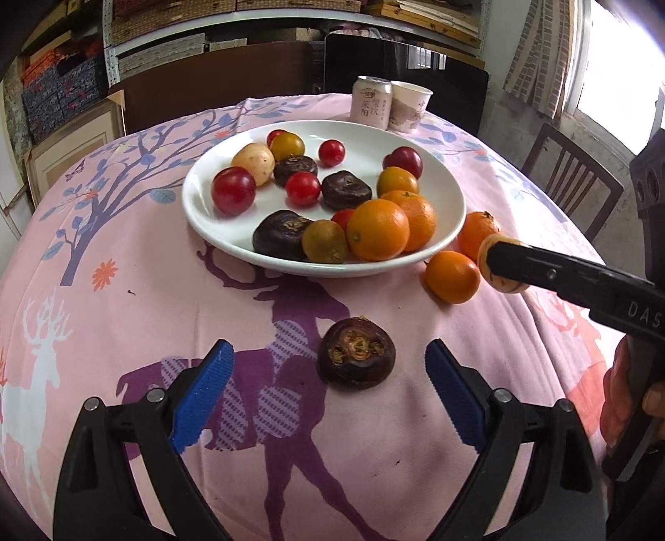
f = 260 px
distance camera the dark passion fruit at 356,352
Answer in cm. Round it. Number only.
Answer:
12
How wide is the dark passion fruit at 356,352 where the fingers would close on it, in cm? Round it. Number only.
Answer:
4
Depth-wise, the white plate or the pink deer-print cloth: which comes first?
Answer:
pink deer-print cloth
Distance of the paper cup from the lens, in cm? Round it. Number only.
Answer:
32
